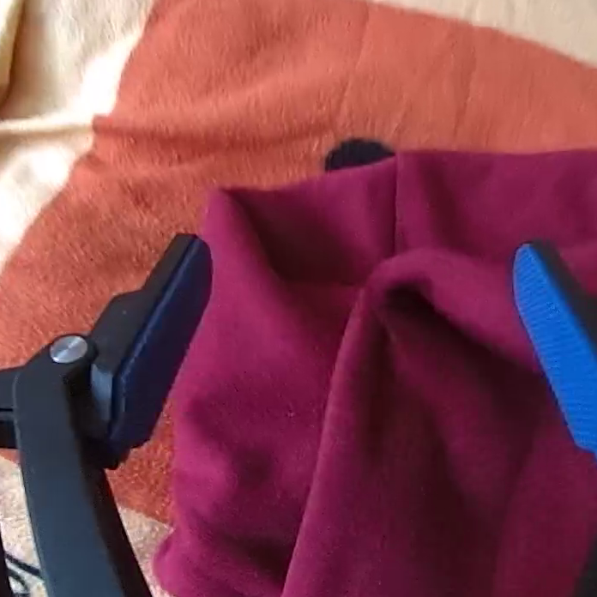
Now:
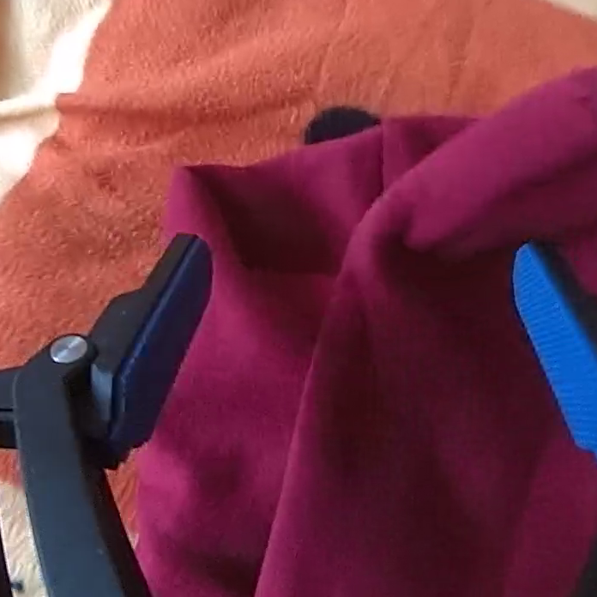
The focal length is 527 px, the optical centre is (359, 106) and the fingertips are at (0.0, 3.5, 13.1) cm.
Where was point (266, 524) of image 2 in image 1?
[296, 512]
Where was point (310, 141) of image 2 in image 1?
[331, 169]
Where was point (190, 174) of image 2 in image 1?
[228, 197]
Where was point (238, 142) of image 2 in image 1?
[264, 167]
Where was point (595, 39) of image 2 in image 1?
[586, 81]
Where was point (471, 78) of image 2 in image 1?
[474, 116]
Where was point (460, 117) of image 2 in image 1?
[465, 152]
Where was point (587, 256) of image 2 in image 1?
[581, 270]
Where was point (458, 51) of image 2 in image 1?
[463, 91]
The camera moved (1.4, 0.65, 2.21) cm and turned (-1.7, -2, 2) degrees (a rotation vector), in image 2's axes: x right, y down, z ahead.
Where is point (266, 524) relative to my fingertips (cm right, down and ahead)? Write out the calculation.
Match in image 1: (296, 512)
Lens distortion: too large to triangulate
Estimated depth: about 10.3 cm
Right of the camera: about -2.4 cm
Down from the camera: about 10.8 cm
Offset = (right, down, depth) - fingertips = (-2.4, 10.8, 10.3) - (0.0, 3.5, 13.1) = (-2.4, 7.3, -2.8) cm
Between the fingers? no
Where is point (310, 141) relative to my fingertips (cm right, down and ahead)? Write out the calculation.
Match in image 1: (331, 169)
Lens distortion: small
Corrected for the turn = (331, 169) rotated by (1.7, 2, -2) degrees = (351, 154)
Disparity in x = 351 - 310 = 41 px
Pixels from centre = 351 - 359 = -8 px
Depth = (focal length * move right - pixels from centre * move ahead) / disparity = (527 * 1.4 - (-8) * 2.21) / 41 = (737.8 - (-17.68)) / 41 = 755.48 / 41 = 18.4 cm
Right of the camera = (x - centre x) * depth / focal length = (310 - 359) * 18.4 / 527 = -1.7 cm
Down from the camera = (y - centre y) * depth / focal length = (141 - 106) * 18.4 / 527 = 1.2 cm
Offset = (right, down, depth) - fingertips = (-1.7, 1.2, 18.4) - (0.0, 3.5, 13.1) = (-1.7, -2.3, 5.3) cm
Between the fingers? no
